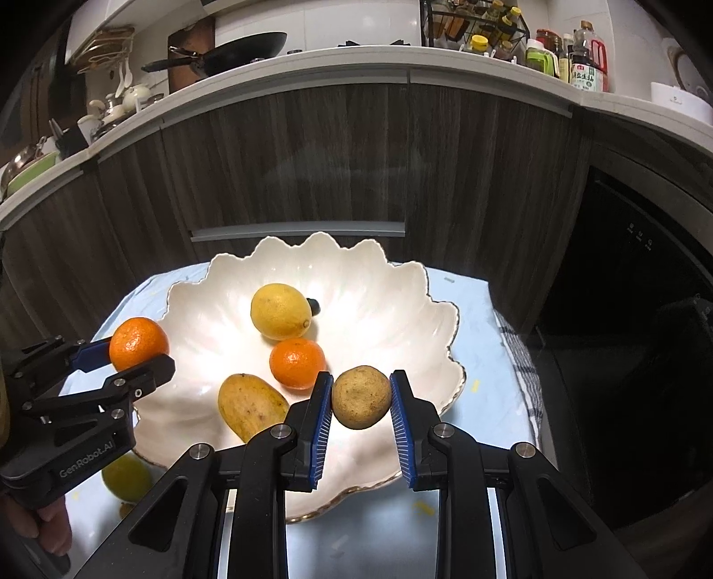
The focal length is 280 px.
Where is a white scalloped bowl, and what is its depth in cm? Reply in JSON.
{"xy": [401, 303], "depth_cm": 25.2}
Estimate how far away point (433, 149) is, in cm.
46.4
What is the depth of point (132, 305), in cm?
32.3
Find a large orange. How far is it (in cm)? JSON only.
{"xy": [138, 343], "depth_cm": 12.7}
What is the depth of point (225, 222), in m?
0.622
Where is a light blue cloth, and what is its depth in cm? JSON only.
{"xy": [482, 356], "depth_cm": 23.9}
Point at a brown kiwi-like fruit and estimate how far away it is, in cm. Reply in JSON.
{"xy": [362, 396], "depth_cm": 10.2}
